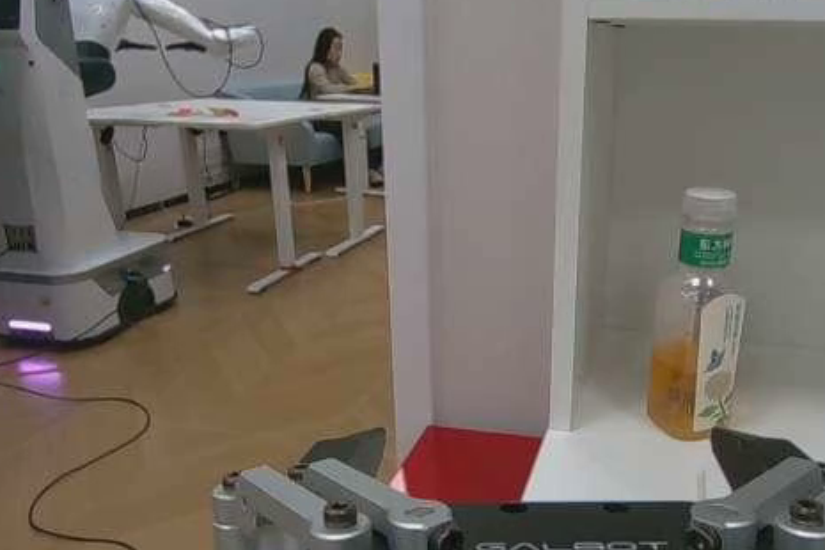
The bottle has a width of 6.7 cm.
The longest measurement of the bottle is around 20.4 cm.
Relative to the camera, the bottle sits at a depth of 53.8 cm.
